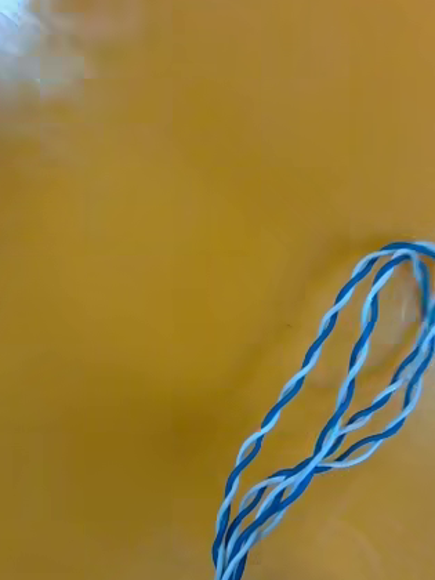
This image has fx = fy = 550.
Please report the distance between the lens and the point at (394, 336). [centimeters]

roughly 11.7 centimetres

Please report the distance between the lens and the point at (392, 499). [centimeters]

roughly 12.1 centimetres

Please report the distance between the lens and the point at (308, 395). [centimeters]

roughly 11.9 centimetres

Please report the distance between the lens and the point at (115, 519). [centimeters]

roughly 12.2 centimetres

